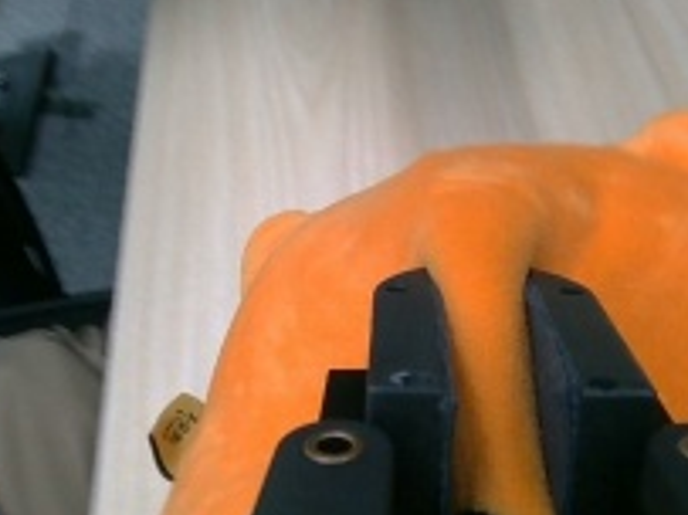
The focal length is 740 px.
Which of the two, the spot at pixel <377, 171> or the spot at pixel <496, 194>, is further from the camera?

spot at pixel <377, 171>

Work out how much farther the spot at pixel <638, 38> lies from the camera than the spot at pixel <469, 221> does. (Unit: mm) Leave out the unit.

165

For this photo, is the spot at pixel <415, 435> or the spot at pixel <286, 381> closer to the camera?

spot at pixel <415, 435>

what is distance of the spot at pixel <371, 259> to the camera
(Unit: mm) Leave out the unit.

107

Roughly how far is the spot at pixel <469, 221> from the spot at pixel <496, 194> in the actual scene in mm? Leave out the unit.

8

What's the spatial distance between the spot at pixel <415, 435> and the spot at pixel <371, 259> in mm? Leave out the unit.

42

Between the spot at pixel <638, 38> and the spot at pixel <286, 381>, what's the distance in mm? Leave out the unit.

222

